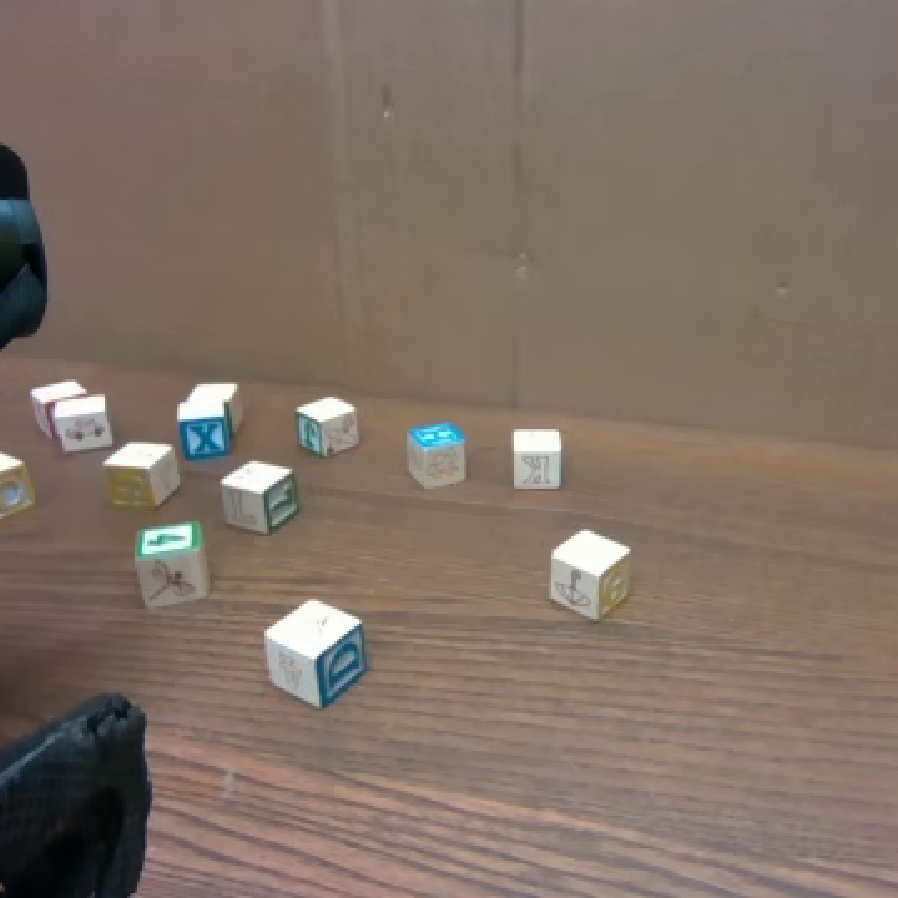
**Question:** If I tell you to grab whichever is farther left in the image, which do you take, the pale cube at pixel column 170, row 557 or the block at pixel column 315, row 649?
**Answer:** The pale cube.

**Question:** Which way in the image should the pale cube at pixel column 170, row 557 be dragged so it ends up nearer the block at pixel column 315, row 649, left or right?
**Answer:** Right.

